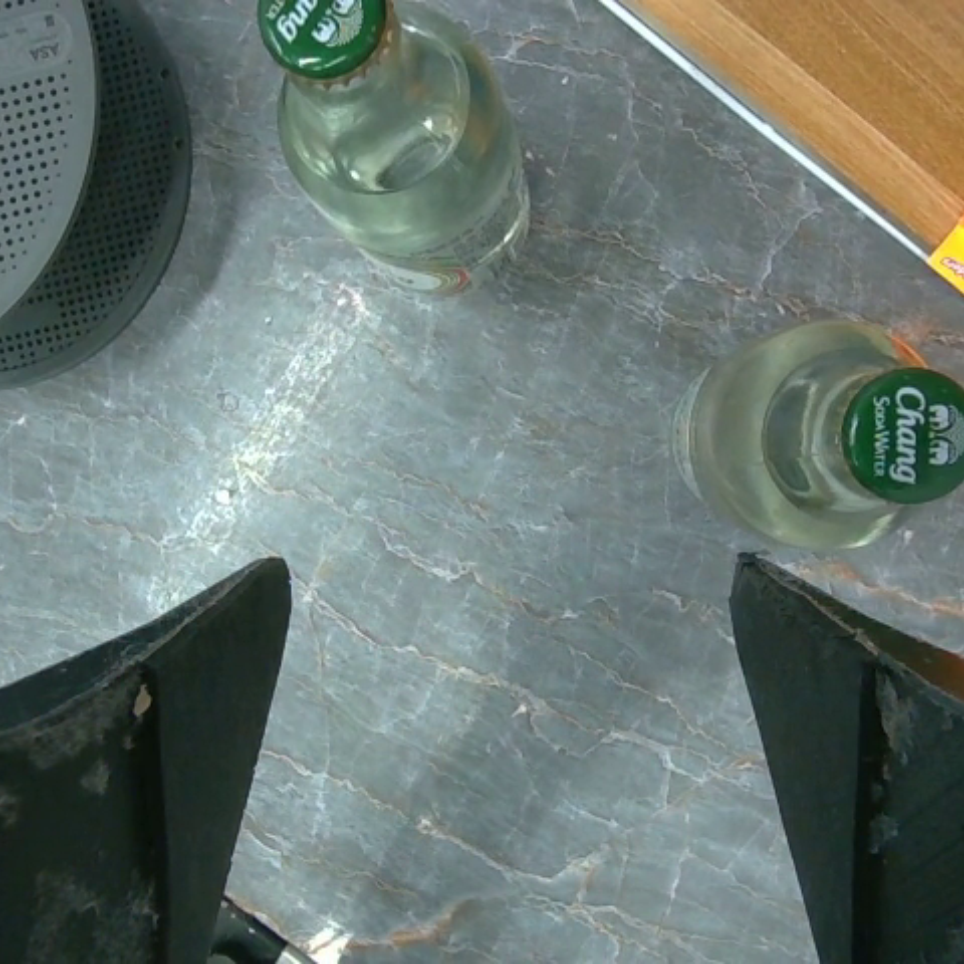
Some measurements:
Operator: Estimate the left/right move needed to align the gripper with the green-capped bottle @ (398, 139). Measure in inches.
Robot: The lateral offset of the green-capped bottle @ (398, 139) from the gripper fingertips is 1.0 inches to the left.
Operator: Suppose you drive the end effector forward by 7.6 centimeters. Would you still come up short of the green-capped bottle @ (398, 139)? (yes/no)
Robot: yes
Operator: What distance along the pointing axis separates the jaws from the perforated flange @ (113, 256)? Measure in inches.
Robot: Moving straight along its axis, the tool tip reaches the level of the perforated flange @ (113, 256) after 8.0 inches.
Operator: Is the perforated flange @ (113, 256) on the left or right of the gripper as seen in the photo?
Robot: The lateral correction needed for the perforated flange @ (113, 256) is to the left.
